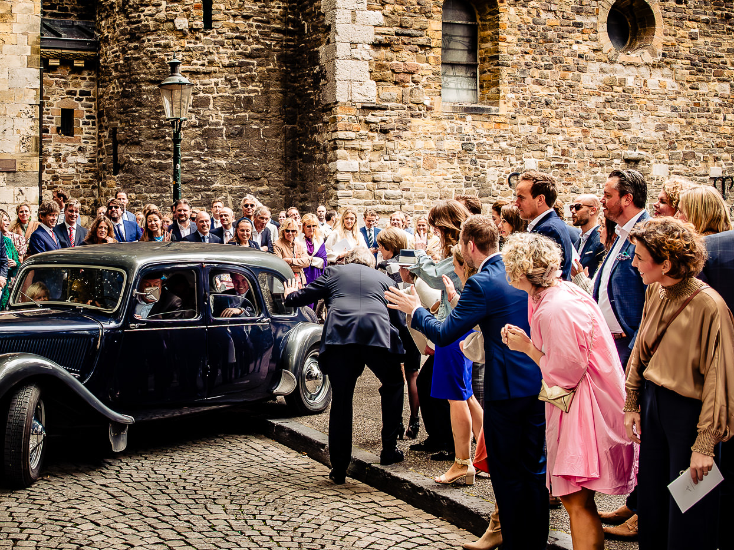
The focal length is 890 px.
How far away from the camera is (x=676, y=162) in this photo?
18.2 meters

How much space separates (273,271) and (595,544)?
4.36m

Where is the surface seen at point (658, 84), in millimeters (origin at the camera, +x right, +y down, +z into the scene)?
(5629, -3710, 17868)

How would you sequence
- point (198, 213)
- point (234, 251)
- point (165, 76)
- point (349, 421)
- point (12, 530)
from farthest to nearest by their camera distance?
point (165, 76) → point (198, 213) → point (234, 251) → point (349, 421) → point (12, 530)

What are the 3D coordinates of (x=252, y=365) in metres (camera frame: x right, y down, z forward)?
(-0.95, 0.75, 7.31)

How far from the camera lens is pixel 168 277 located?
6792mm

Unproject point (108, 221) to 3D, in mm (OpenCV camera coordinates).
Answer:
(-2799, -583, 9474)

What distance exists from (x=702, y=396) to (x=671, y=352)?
0.19 m

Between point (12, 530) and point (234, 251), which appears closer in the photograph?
point (12, 530)

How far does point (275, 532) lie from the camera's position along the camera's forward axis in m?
4.92

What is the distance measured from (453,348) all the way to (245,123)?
1129 centimetres

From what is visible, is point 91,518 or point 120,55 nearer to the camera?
point 91,518

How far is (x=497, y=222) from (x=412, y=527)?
2.84 m

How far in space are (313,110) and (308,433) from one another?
9907 mm

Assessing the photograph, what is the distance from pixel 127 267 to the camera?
21.4ft

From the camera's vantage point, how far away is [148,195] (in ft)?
52.7

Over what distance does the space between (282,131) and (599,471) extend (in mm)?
13398

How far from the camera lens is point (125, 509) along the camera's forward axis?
5.22 meters

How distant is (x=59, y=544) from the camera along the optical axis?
453 cm

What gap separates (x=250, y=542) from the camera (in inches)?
187

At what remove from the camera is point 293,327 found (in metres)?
7.83

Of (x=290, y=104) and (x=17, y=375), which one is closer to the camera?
(x=17, y=375)

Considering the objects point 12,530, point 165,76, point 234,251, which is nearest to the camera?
point 12,530
